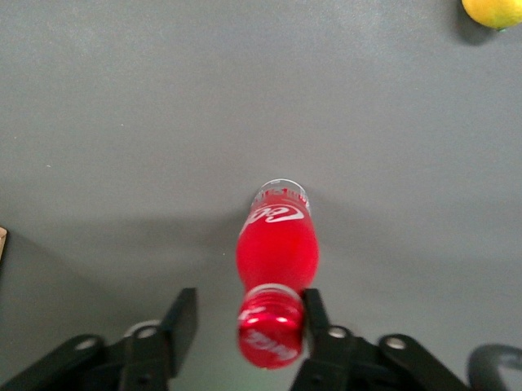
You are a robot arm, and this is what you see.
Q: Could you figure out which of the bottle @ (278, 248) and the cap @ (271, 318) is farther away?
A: bottle
